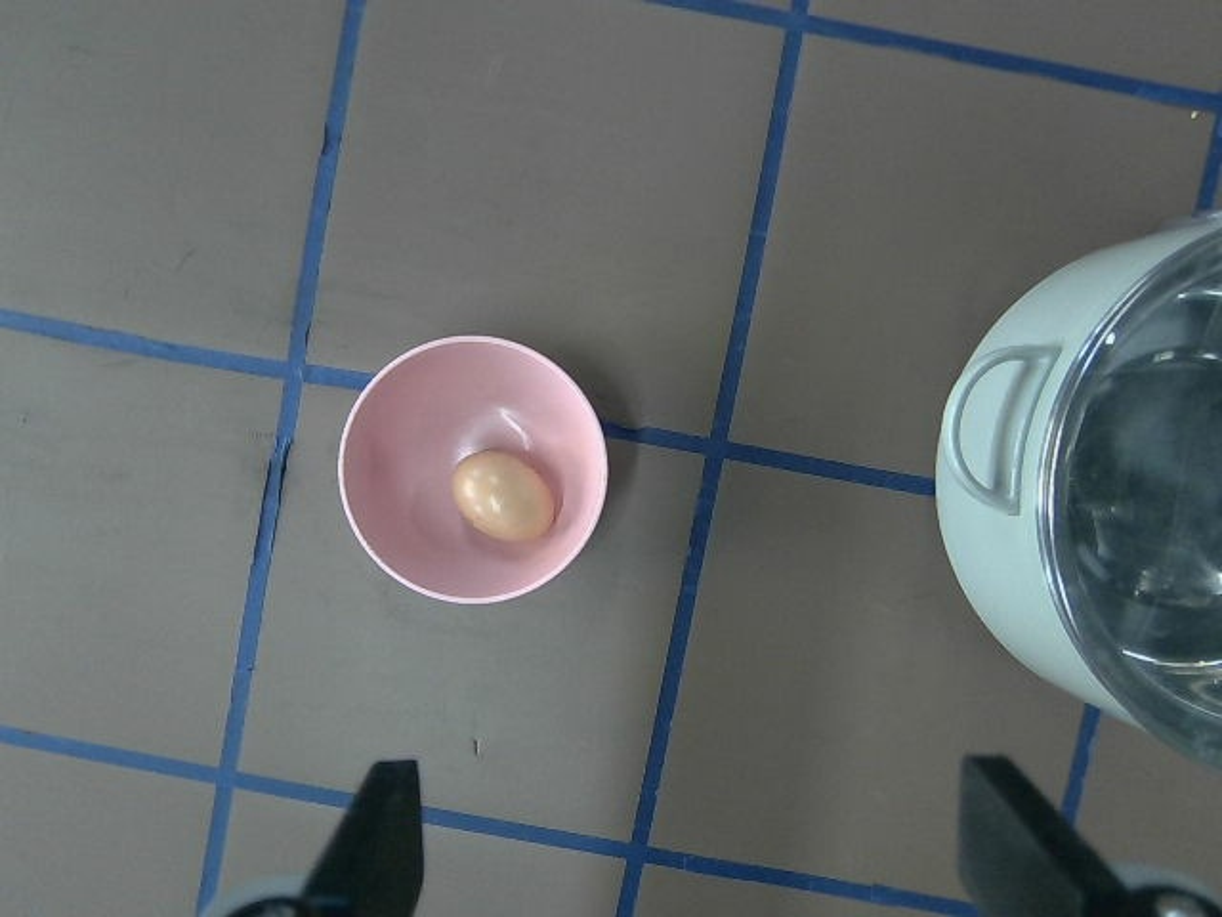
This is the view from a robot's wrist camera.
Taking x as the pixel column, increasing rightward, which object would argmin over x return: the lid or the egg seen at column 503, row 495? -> the egg
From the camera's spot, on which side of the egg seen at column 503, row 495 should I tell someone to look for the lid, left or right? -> right
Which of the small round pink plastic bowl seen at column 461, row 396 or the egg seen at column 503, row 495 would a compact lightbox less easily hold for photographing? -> the small round pink plastic bowl
